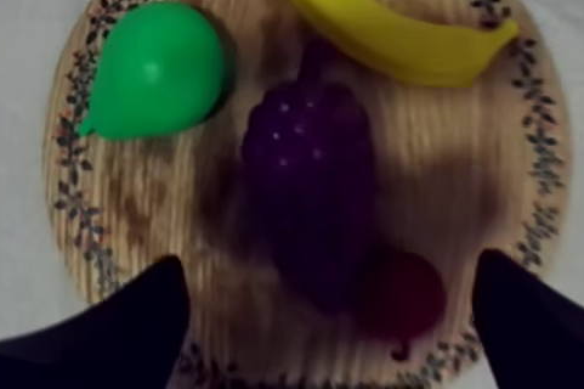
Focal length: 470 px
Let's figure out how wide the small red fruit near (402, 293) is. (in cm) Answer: 4.2
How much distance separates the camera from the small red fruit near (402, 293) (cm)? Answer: 21.5
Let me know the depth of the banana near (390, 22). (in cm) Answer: 22.4
